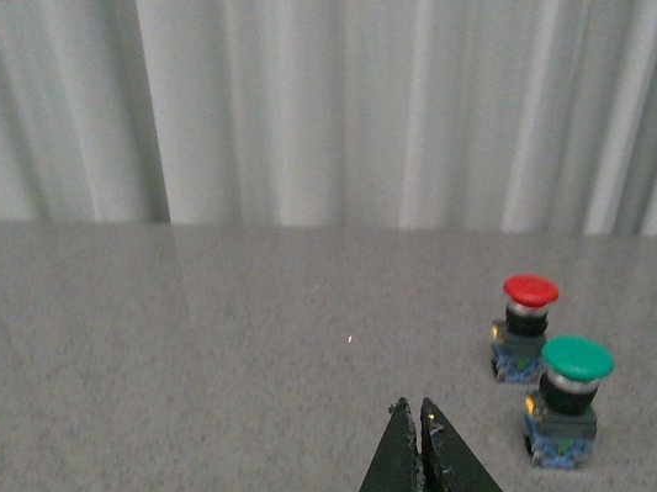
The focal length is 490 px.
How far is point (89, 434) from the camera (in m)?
0.312
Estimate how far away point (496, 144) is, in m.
0.632
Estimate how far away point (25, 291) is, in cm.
48.7
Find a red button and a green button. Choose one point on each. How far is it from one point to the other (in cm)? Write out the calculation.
Red button: pixel (529, 290), depth ≈ 34.3 cm
Green button: pixel (581, 360), depth ≈ 25.9 cm
Difference in the image plane ≈ 3.9 cm
Depth difference = 34.3 − 25.9 = 8.4 cm
Distance = √(difference in the image plane² + depth difference²) = √(3.9² + 8.4²) = 9.3 cm
